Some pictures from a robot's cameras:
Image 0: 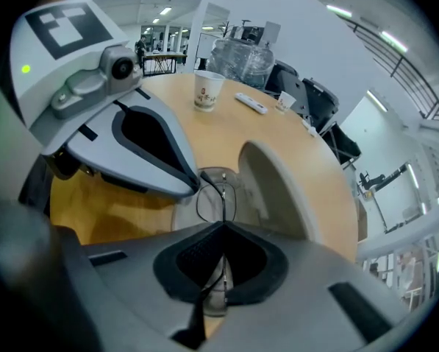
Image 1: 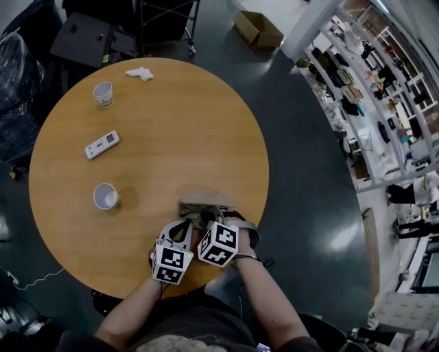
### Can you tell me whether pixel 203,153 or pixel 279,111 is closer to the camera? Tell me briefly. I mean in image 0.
Pixel 203,153.

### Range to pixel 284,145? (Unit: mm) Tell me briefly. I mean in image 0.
Depth: 278 mm.

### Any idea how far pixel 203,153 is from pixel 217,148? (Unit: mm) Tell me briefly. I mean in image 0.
Just about 30 mm.

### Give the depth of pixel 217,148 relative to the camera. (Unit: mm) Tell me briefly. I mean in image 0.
Depth: 204 mm.

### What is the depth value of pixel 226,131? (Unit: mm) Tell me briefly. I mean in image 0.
About 238 mm.

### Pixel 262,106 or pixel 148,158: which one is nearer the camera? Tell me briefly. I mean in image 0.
Pixel 148,158, by the look of it.

